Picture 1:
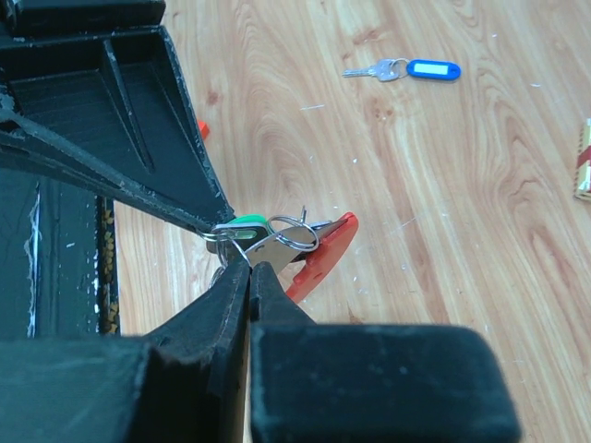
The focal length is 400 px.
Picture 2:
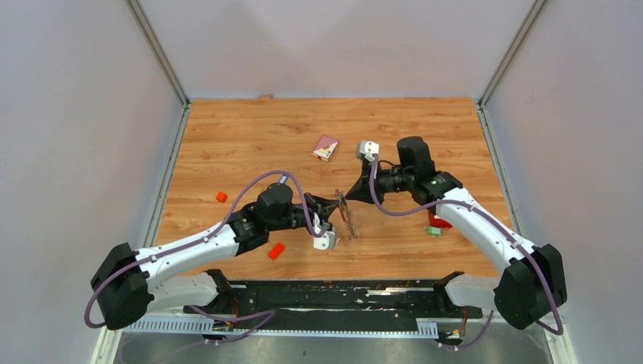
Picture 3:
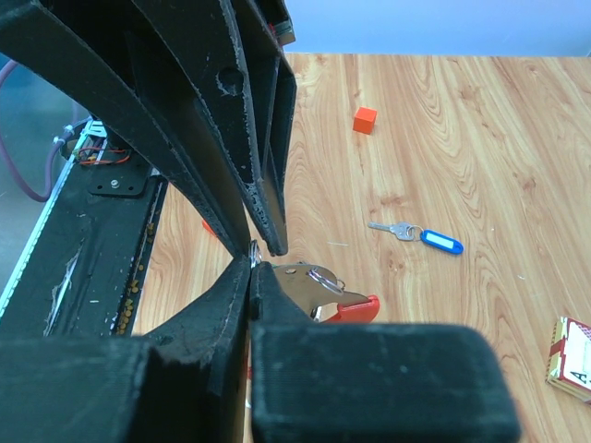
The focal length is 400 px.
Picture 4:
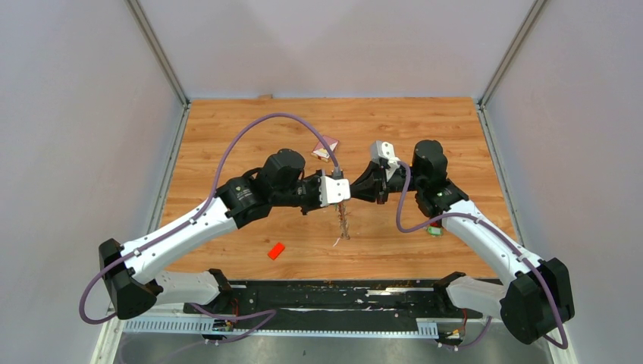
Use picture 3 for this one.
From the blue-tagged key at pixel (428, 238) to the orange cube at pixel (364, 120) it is 7.7 in.
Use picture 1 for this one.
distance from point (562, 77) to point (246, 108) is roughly 11.4 in
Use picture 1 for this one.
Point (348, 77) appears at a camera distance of 15.5 in.
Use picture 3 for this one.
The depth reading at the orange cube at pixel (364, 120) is 21.9 in.
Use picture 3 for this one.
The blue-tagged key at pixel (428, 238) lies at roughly 18.1 in from the camera.
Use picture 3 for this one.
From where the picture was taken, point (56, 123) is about 21.8 in away.
